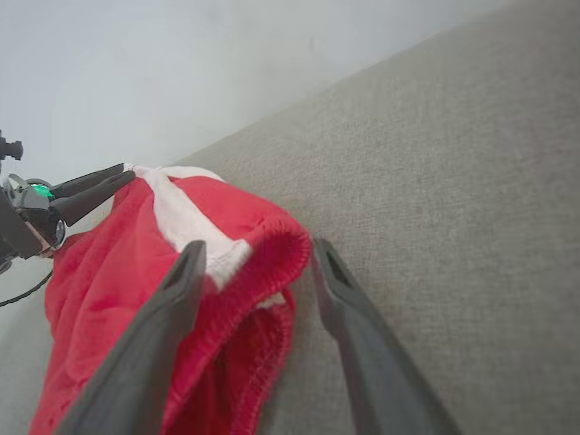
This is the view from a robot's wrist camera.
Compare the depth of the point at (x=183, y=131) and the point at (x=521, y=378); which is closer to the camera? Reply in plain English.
The closer one is the point at (x=521, y=378).
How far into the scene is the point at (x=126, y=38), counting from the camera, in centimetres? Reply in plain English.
It's about 42.9 cm away.
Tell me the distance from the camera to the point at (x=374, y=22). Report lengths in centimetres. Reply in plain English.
I'd say 36.0 cm.
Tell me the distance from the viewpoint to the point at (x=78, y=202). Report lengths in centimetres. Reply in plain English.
Depth: 26.9 cm.
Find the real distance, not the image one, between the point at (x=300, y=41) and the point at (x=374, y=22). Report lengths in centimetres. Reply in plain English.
~9.0 cm
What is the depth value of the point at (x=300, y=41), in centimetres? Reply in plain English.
I'd say 39.0 cm.
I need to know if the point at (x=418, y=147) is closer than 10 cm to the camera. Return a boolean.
false
